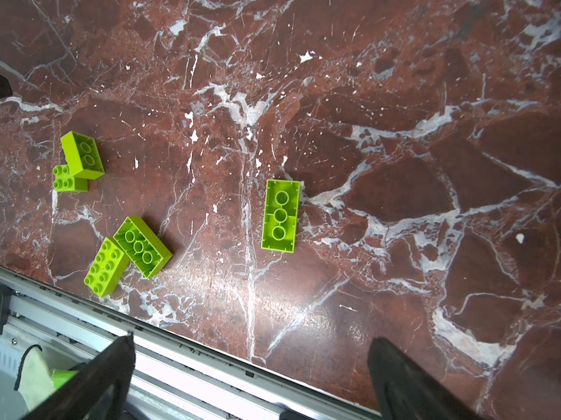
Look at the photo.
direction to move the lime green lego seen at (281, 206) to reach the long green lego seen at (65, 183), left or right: left
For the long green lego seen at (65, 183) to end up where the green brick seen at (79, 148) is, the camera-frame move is 24 mm to the right, 39 mm up and 9 mm back.
